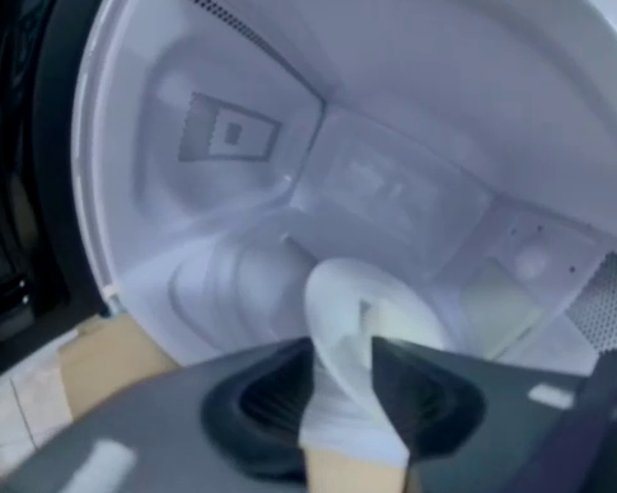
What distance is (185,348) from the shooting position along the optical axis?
10.1 centimetres

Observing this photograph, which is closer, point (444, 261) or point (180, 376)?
point (180, 376)

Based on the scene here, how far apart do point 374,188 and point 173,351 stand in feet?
0.943

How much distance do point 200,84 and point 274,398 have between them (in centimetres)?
18.1

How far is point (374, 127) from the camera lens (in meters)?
0.239

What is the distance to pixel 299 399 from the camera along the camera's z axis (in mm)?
93

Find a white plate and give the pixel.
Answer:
[358, 299]

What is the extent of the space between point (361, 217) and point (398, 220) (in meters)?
0.057

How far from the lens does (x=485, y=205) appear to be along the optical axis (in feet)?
0.677

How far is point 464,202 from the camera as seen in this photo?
0.720ft

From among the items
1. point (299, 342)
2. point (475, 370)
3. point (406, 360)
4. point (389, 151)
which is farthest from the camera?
point (389, 151)

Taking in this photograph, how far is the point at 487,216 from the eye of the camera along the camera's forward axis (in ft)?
0.652

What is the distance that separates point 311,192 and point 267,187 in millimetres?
74

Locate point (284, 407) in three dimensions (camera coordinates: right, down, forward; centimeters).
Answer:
(-1.5, 7.9, 8.0)

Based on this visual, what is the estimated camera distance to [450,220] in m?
0.235

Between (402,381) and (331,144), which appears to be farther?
(331,144)

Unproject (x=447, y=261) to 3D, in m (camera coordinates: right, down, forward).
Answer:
(0.210, 0.024, 0.246)

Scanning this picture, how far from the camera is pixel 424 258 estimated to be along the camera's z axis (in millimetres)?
263
